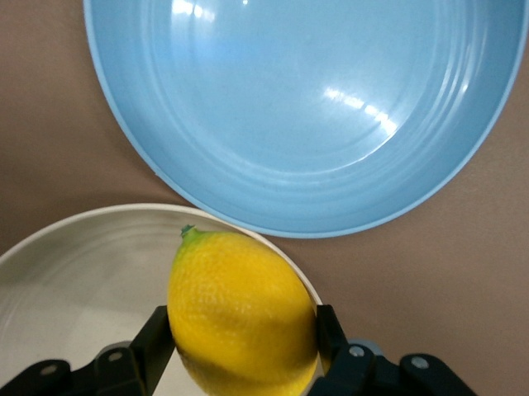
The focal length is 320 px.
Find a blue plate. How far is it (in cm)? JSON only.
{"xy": [300, 119], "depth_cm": 17.0}
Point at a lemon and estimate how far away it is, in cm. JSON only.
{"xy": [241, 309], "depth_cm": 13.5}
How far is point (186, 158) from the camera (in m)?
0.159
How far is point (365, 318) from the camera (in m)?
0.199
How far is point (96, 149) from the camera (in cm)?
16.6
